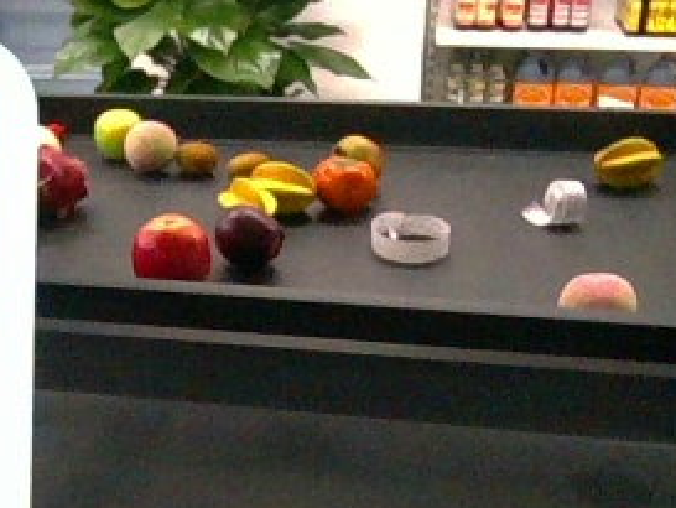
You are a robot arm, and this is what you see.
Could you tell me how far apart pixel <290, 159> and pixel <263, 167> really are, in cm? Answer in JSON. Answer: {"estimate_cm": 19.0}
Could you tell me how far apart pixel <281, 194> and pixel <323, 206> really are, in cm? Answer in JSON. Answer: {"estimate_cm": 7.0}
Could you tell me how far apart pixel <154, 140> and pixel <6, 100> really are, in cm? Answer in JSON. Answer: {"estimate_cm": 112.5}
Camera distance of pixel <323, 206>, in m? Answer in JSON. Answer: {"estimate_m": 1.345}
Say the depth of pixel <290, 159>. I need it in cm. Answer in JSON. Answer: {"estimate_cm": 153.4}
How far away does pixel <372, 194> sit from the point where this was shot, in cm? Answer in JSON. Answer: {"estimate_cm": 134.6}
